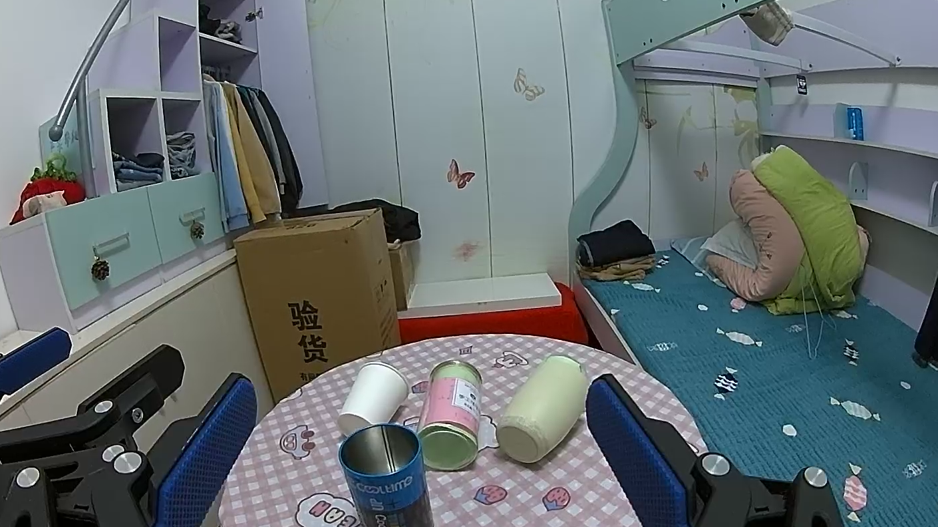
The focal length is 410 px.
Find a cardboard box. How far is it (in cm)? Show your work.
Position in the image: (402, 266)
Edges: (399, 310), (402, 242)
Size in the image = sqrt((402 - 399)**2 + (310 - 242)**2) = 68 px
Real size ~ 28.7 cm
Distance from the camera = focal length * real size / size in the image = 410 * 28.7 / 68 = 173.0 cm
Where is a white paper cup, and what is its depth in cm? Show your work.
Position in the image: (379, 389)
Edges: (349, 391), (394, 412)
Size in the image = sqrt((394 - 349)**2 + (412 - 391)**2) = 50 px
Real size ~ 6.1 cm
Distance from the camera = focal length * real size / size in the image = 410 * 6.1 / 50 = 50.0 cm
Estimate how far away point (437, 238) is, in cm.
192.9
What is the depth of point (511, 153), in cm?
178.5
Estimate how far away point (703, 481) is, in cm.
6.0
